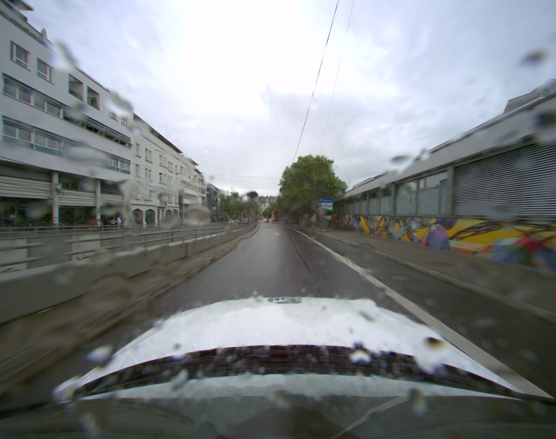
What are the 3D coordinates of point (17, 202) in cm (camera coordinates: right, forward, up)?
(-2443, 1924, 149)

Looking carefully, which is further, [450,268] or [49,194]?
[49,194]

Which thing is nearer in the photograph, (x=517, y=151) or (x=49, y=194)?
(x=517, y=151)

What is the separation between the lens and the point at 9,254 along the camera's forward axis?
914 cm

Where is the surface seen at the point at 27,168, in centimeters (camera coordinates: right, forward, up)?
(-2340, 1910, 455)

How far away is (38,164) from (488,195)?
32.7 meters

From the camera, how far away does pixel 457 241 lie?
9493mm

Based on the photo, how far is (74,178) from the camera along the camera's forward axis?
25922mm

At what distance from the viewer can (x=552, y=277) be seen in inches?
200

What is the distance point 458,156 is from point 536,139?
2.85 meters

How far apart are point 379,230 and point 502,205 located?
11.6 meters

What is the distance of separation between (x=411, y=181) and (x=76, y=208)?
3494 centimetres

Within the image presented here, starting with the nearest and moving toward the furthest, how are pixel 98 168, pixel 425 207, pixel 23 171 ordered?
1. pixel 425 207
2. pixel 23 171
3. pixel 98 168

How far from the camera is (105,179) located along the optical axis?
26.7m

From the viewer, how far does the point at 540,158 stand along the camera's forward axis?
6431 mm

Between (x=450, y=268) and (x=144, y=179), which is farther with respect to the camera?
(x=144, y=179)

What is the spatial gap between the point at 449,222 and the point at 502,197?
266 cm

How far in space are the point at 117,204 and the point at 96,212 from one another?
13.3ft

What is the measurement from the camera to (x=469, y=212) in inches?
360

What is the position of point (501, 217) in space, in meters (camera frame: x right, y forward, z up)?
(7.78, 7.36, 0.03)

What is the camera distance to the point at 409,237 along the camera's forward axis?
13.7 metres

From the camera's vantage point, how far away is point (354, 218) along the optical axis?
28.2 metres

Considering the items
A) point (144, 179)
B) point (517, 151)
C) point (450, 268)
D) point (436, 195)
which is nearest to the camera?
point (450, 268)
